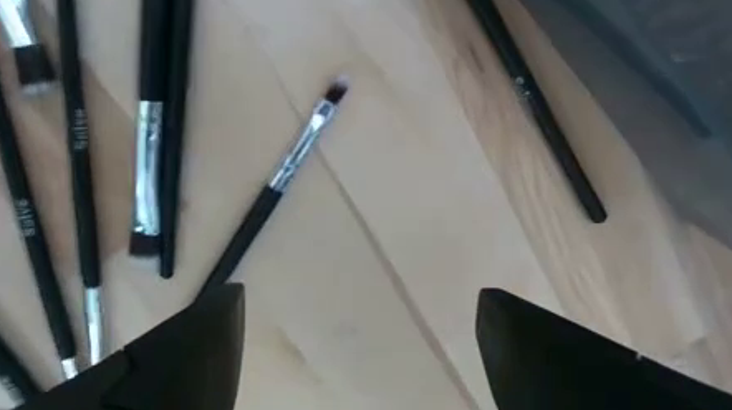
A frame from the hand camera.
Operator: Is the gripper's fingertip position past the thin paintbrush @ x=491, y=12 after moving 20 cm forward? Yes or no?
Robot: yes
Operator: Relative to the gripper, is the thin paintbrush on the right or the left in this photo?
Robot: right
